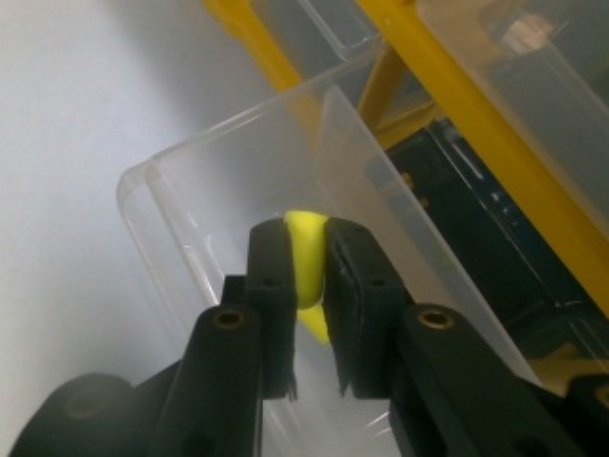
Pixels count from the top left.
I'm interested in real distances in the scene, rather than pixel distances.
Between point (145, 48) and point (189, 189), what's the distance?

Straight line: 10.1 centimeters.

is point (210, 158) nearer to camera compared to point (389, 170)
Answer yes or no.

No

Checking: how far is point (189, 189) from my camera right now?

The depth is 22.6 centimeters.

Between point (360, 147) and point (78, 160), how far is it?

Estimated: 16.8 centimeters.

